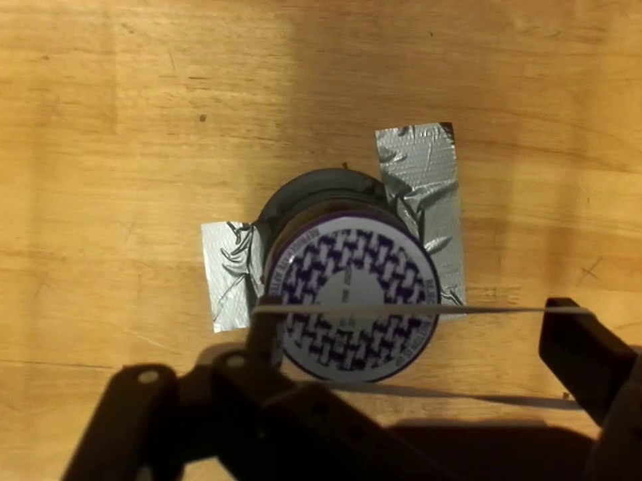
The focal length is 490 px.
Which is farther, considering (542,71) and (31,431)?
(31,431)

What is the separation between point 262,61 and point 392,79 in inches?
3.15

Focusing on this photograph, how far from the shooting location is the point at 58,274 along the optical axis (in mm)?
312

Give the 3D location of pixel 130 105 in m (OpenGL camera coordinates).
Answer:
(-0.116, 0.083, -0.299)

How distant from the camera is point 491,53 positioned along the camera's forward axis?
0.300m

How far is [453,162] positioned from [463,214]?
0.033 m

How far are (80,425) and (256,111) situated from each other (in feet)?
0.767

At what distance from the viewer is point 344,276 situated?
179mm

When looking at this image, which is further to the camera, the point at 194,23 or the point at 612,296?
the point at 612,296

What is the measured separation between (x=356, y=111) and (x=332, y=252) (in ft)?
0.496

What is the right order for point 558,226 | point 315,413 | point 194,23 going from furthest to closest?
point 558,226 → point 194,23 → point 315,413

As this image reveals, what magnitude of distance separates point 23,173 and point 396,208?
23.2 centimetres

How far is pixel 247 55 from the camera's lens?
297mm

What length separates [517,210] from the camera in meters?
0.312

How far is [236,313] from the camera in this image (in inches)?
12.41

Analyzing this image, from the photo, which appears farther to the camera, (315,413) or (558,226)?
(558,226)

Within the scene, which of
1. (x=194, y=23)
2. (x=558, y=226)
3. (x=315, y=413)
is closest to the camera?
(x=315, y=413)

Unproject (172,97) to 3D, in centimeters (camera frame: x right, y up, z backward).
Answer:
(-9.0, 8.7, -29.9)

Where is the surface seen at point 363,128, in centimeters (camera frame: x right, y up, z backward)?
(2.6, 6.9, -30.4)

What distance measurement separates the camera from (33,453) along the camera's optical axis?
0.324m

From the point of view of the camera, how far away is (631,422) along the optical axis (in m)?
0.086

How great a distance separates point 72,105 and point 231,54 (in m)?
0.101

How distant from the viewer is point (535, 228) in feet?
1.030
